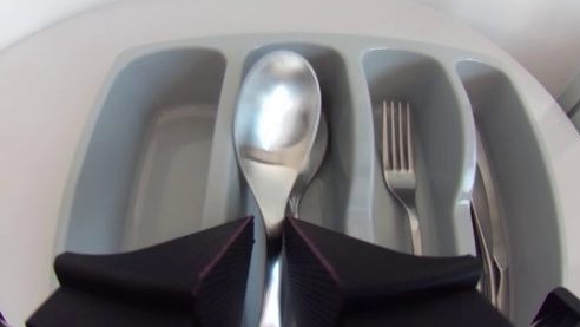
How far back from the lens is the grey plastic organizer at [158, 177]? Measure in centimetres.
16.5 centimeters
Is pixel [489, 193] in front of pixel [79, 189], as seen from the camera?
Nope
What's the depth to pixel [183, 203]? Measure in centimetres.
15.8 centimeters
